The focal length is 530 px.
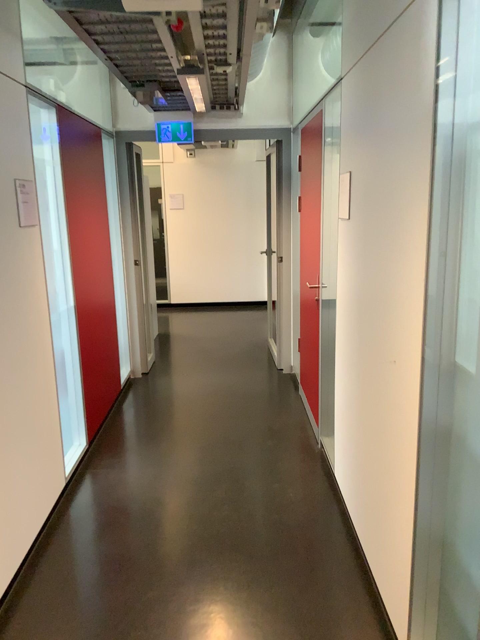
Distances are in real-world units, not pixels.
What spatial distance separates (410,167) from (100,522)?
222 centimetres

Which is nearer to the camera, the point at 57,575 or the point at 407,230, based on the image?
the point at 407,230

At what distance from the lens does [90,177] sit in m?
3.67

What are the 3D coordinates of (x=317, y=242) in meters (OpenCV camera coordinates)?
(0.50, -0.45, 3.39)

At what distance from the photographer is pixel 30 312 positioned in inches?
94.7

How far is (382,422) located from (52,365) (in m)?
1.61

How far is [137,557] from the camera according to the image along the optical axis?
243cm

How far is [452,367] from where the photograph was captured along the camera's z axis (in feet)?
4.93

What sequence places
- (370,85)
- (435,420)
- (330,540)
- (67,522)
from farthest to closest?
(67,522), (330,540), (370,85), (435,420)

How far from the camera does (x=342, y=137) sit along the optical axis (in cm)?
263

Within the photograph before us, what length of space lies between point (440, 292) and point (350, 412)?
3.78 ft

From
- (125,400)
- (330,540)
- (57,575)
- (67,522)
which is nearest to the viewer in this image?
(57,575)

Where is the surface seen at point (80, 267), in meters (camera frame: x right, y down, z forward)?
(-1.02, -0.29, 3.42)

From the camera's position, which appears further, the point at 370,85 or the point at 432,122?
the point at 370,85

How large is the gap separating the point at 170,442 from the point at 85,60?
310 cm

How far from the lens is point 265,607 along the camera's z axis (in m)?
2.12

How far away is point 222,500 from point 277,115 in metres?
3.19

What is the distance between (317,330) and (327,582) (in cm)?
155

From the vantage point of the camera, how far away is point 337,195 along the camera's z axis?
2797 millimetres

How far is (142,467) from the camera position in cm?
324

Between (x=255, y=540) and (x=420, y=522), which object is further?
(x=255, y=540)

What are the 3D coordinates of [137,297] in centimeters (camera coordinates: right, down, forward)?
(-94, -14, 492)

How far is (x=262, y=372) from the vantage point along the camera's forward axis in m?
4.89
